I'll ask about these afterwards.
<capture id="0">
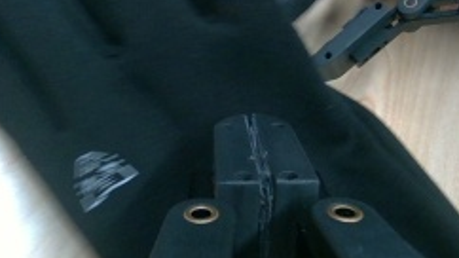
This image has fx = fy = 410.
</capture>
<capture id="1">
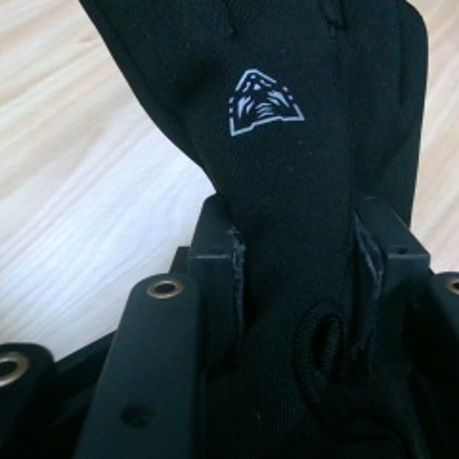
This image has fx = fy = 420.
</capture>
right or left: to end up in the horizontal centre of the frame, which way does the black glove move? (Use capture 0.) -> Right.
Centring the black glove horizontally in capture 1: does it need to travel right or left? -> Left.
